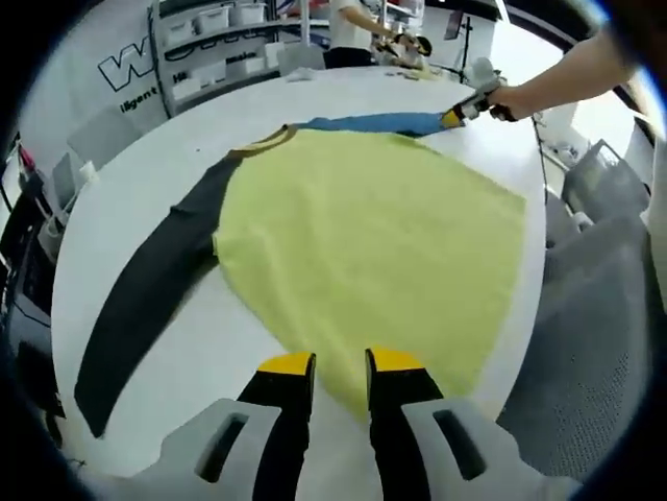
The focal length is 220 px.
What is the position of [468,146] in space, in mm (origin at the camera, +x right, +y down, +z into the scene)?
(268, -212, 360)

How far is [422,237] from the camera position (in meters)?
0.210

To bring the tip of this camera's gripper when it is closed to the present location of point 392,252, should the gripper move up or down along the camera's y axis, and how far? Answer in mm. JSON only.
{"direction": "up", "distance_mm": 49}

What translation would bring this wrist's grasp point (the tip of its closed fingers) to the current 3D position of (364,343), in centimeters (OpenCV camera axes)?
(2.2, 1.7, 2.5)

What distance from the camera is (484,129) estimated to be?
45.0cm

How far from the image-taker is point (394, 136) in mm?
337

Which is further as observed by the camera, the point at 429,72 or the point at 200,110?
the point at 429,72

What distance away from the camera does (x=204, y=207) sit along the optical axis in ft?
0.773

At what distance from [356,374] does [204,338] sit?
12.5cm

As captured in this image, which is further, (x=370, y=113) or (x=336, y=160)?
(x=370, y=113)

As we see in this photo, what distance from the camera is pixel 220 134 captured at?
39.0 centimetres

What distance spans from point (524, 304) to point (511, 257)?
0.059m

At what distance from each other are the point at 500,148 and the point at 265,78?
2.681 m

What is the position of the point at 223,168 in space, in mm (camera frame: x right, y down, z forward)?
(-172, -122, 286)

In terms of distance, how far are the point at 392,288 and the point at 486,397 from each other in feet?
0.421

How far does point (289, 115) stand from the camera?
0.428 m

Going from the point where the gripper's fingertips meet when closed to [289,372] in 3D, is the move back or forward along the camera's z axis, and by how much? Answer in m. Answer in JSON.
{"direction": "back", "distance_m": 0.041}

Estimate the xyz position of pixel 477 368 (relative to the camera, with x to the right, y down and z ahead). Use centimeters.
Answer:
(11.3, 9.6, 13.3)

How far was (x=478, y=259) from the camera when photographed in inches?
7.66

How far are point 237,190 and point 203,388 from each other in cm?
22.4

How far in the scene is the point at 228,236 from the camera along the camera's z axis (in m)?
0.196

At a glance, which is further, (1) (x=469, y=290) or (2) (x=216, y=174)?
(2) (x=216, y=174)

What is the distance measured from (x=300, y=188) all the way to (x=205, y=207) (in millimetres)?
122

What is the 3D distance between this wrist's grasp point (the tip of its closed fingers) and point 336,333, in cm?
3.1

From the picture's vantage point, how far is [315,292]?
17.3 centimetres

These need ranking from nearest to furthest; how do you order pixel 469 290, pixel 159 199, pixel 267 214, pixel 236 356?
pixel 236 356
pixel 469 290
pixel 267 214
pixel 159 199

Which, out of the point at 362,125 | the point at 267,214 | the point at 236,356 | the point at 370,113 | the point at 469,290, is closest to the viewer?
the point at 236,356
